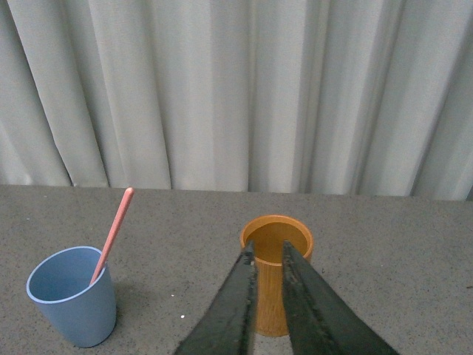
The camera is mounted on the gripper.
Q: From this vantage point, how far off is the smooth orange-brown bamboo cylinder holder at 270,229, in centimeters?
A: About 36.5 cm
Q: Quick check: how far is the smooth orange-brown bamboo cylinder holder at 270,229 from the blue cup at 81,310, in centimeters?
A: About 22.6 cm
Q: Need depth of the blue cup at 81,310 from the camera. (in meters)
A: About 0.307 m
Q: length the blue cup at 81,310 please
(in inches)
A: About 4.7 in
